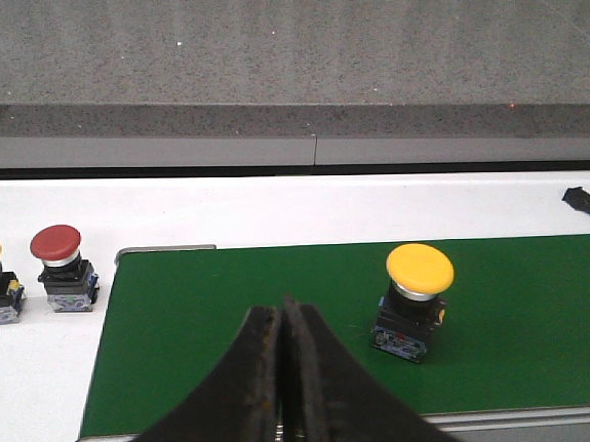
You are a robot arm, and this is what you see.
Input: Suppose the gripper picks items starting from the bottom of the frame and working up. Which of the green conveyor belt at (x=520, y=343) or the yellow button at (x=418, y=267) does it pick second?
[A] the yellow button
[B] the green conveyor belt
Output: A
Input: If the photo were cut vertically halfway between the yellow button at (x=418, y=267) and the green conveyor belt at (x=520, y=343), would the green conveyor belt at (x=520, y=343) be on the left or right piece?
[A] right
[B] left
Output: A
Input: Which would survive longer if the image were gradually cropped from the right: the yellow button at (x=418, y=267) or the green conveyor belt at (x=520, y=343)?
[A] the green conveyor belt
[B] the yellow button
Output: B
